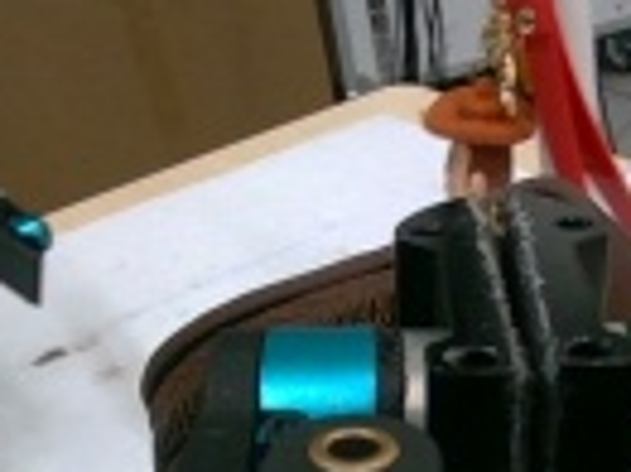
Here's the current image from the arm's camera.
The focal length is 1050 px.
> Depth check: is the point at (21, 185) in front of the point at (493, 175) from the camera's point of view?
no
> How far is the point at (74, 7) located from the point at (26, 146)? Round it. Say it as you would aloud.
one foot
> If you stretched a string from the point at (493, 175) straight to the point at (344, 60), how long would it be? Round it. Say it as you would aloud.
six feet
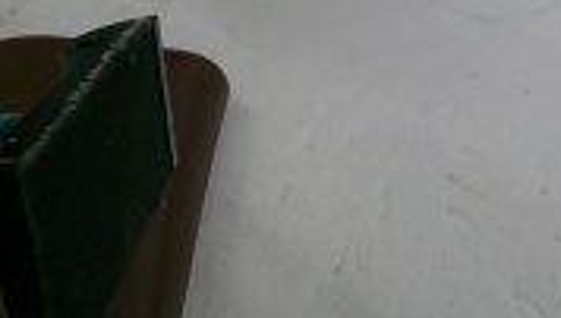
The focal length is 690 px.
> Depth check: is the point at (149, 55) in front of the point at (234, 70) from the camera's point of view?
yes
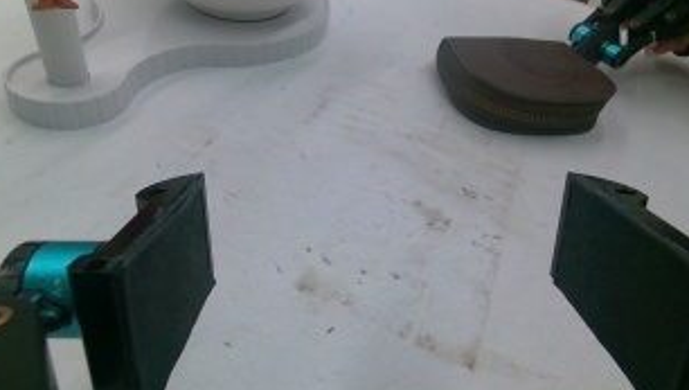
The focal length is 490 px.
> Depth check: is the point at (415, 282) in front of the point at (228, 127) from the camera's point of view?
yes
